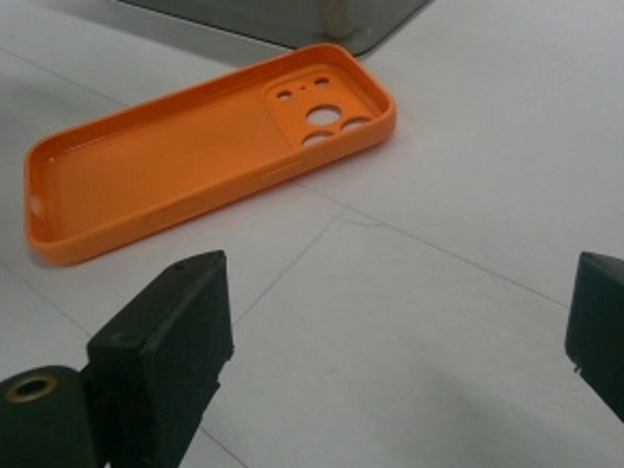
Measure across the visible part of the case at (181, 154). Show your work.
True size ~ 15.5 cm
Edges: (23, 215), (375, 81)
Apparent size = sqrt((375 - 23)**2 + (215 - 81)**2) = 377 px
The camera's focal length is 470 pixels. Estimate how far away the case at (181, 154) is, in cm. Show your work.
Distance = focal length * true size / apparent size = 470 * 15.5 / 377 = 19.3 cm
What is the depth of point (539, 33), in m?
0.25
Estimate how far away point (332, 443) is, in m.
0.12
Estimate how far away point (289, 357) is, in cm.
14.2
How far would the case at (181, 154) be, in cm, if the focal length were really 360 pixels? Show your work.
Distance = focal length * true size / apparent size = 360 * 15.5 / 377 = 14.8 cm
